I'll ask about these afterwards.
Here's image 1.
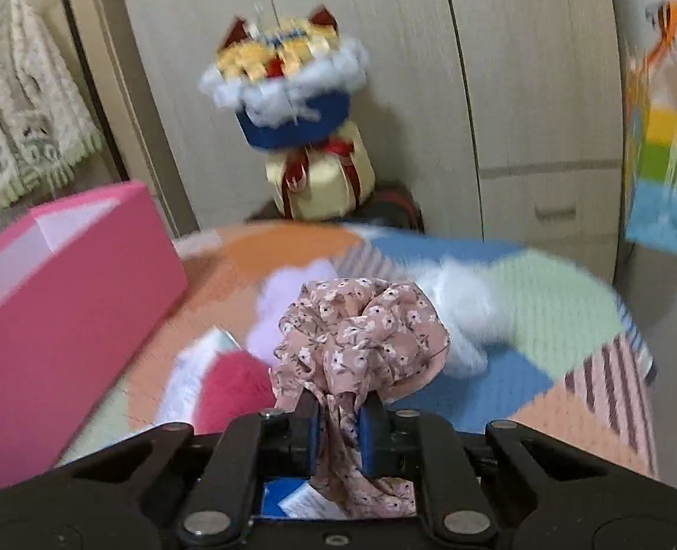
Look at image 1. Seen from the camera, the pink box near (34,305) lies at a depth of 0.24 m.
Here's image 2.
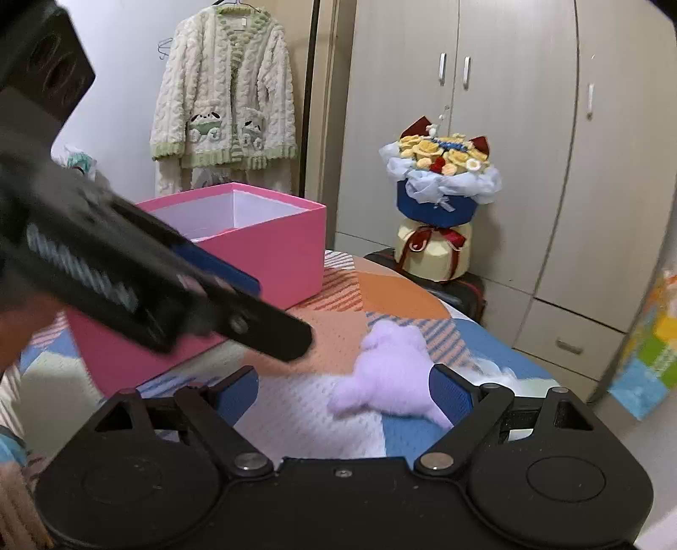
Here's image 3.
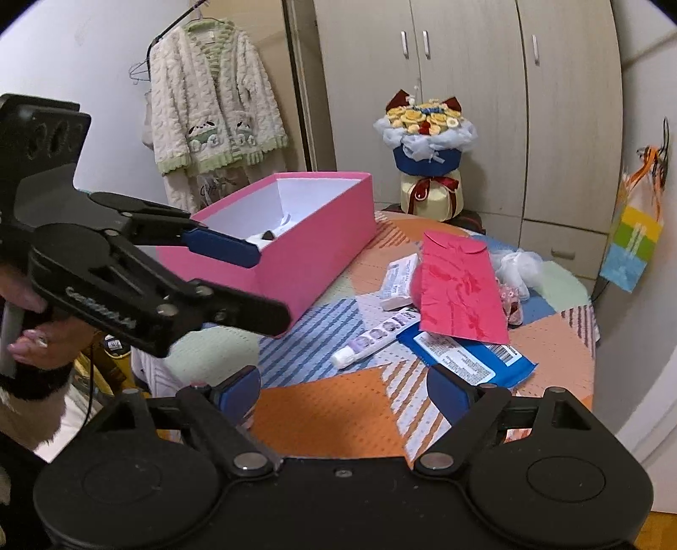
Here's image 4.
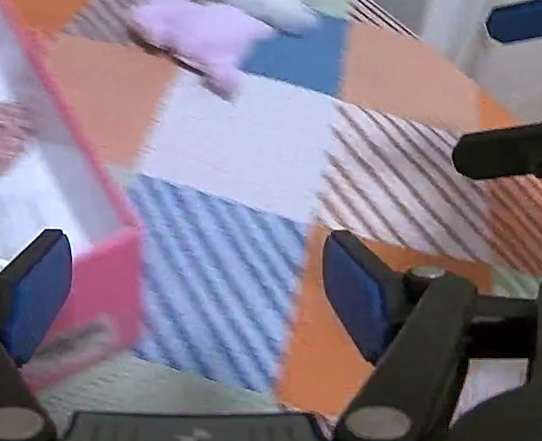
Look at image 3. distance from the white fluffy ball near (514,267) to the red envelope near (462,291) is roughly 0.11 m
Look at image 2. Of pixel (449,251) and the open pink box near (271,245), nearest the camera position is the open pink box near (271,245).
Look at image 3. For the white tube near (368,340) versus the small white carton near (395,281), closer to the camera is the white tube.
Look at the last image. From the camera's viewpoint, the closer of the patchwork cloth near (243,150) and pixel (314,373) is pixel (314,373).
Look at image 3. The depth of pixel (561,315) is 0.33 m.
